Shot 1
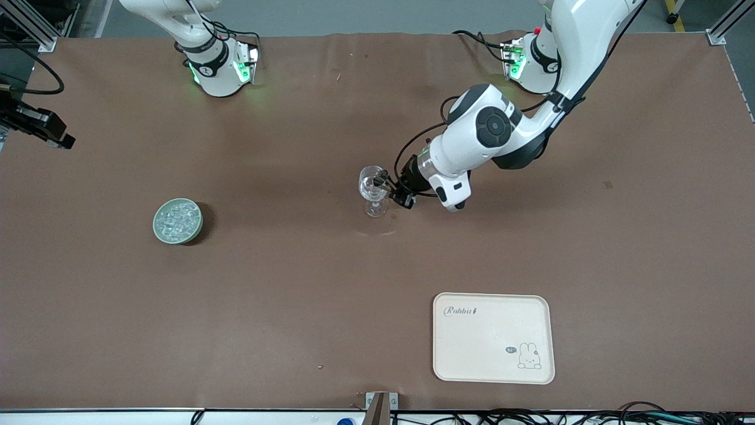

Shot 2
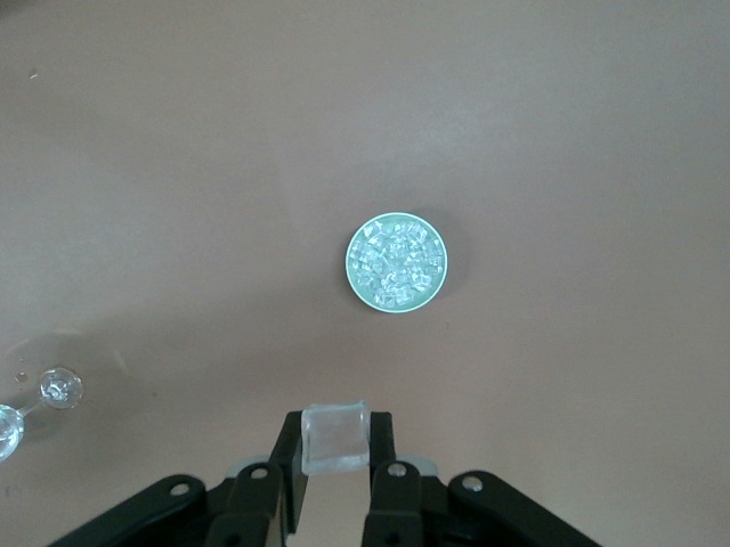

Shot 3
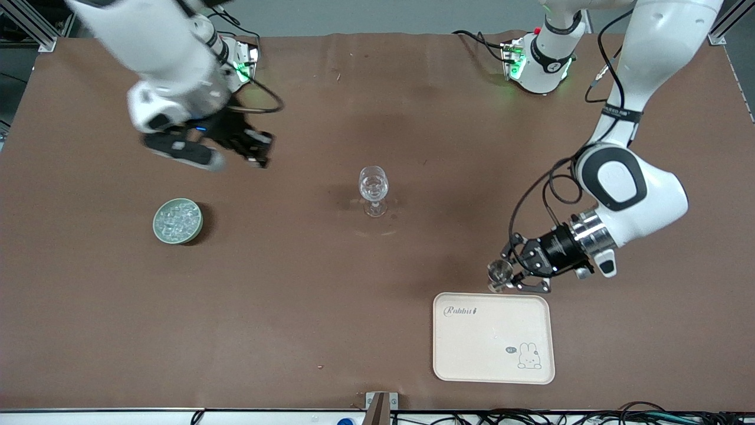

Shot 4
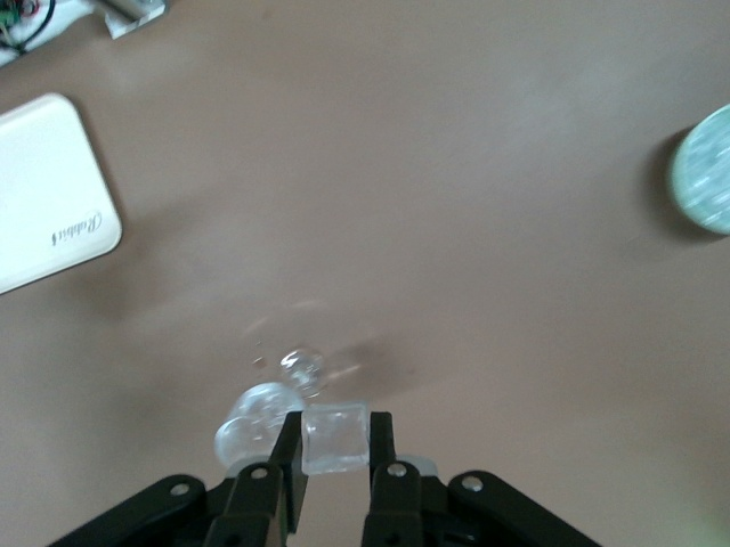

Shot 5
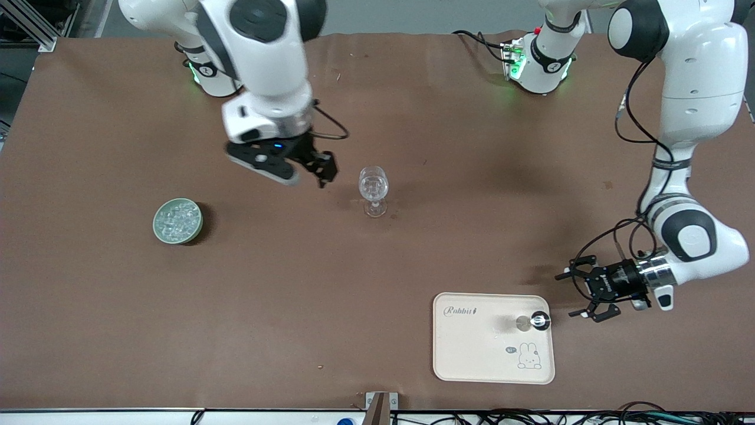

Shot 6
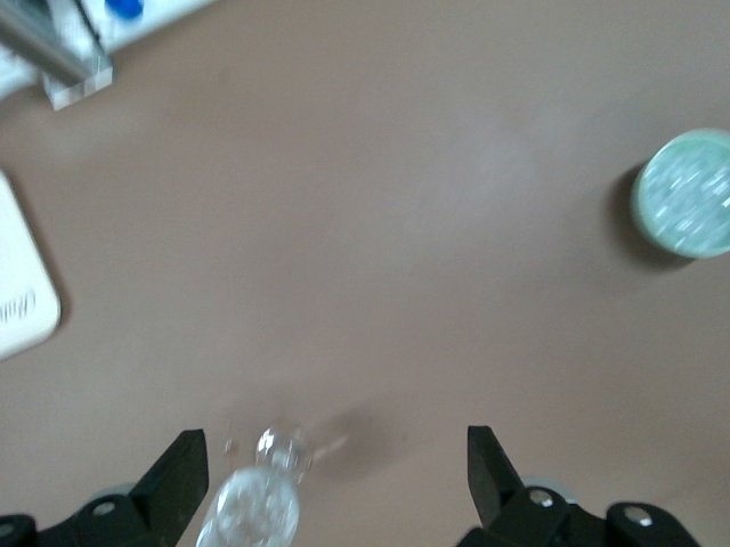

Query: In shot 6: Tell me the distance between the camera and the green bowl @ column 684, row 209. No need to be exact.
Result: About 49 centimetres
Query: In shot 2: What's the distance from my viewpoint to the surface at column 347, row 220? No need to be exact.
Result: About 63 centimetres
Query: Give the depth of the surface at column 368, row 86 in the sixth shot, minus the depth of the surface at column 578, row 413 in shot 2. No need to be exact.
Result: -14 centimetres
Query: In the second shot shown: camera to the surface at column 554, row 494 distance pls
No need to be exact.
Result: About 70 centimetres
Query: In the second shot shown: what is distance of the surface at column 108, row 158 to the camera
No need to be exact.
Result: About 62 centimetres
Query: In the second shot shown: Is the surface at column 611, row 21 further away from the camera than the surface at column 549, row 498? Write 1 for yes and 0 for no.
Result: 0
